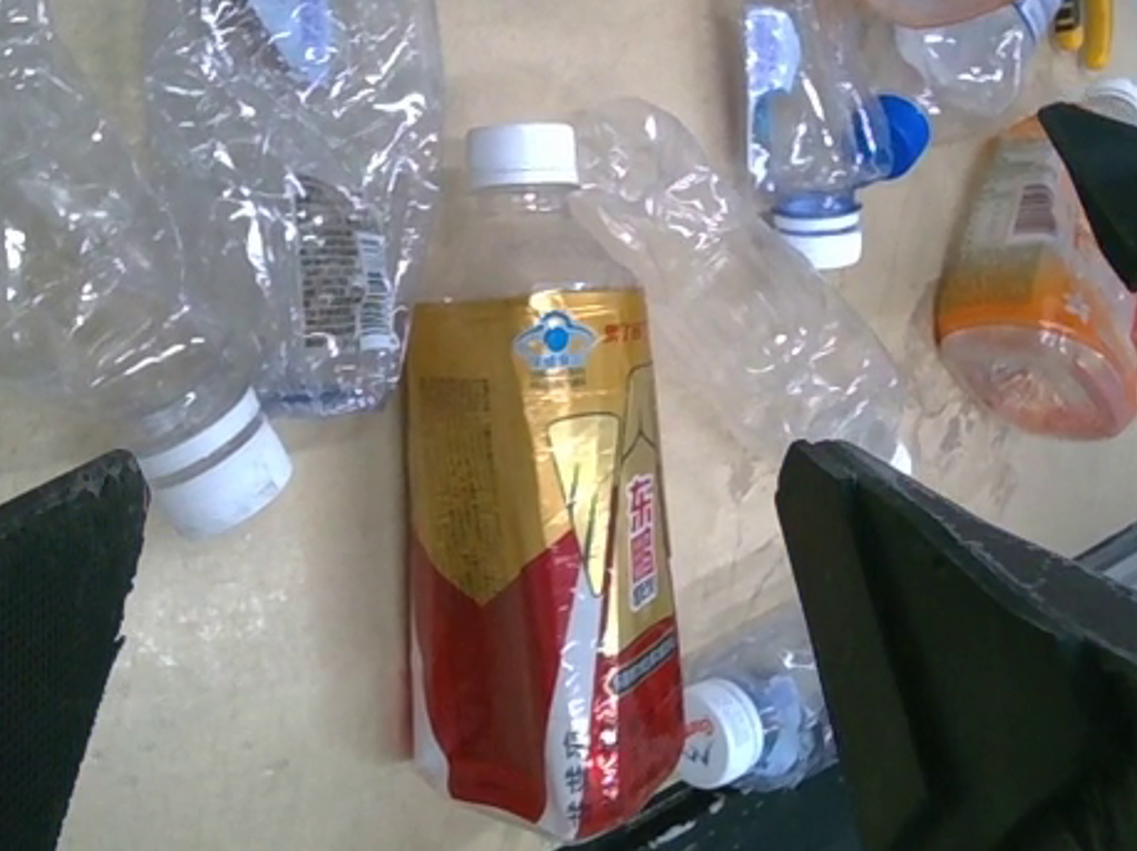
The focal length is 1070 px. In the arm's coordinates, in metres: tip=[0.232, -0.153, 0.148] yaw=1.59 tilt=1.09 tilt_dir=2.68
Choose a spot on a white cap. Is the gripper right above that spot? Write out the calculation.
White cap: at (209, 499)
Going straight down, the gripper lands at: (174, 423)
Gap right in the picture ≈ 0.009 m
Gap up in the picture ≈ -0.016 m
Picture right, in the arm's axes = (cos(yaw), sin(yaw)) = (cos(1.59), sin(1.59)) = (-0.019, 1.000)
Picture up, in the arm's axes = (-sin(yaw), cos(yaw)) = (-1.000, -0.019)
Move = gap right · picture right + gap up · picture up = 0.009 · (-0.019, 1.000) + (-0.016) · (-1.000, -0.019) = (0.016, 0.009) m
Goal = tip + move = (0.232, -0.153) + (0.016, 0.009) = (0.248, -0.144) m
Distance to move = √(0.016² + 0.009²) = 0.018 m
Lined up (within 0.02 m)? 0.018 < 0.02, so yes
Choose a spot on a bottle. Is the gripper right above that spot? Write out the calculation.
Bottle: at (291, 16)
Going straight down, the gripper lands at: (174, 423)
Gap right in the picture ≈ 0.028 m
Gap up in the picture ≈ 0.094 m
Picture right, in the arm's axes = (cos(yaw), sin(yaw)) = (cos(1.59), sin(1.59)) = (-0.019, 1.000)
Picture up, in the arm's axes = (-sin(yaw), cos(yaw)) = (-1.000, -0.019)
Move = gap right · picture right + gap up · picture up = 0.028 · (-0.019, 1.000) + 0.094 · (-1.000, -0.019) = (-0.095, 0.026) m
Goal = tip + move = (0.232, -0.153) + (-0.095, 0.026) = (0.137, -0.127) m
Distance to move = √((-0.095)² + 0.026²) = 0.098 m
Lined up (within 0.02 m)? 0.098 ≥ 0.02, so no
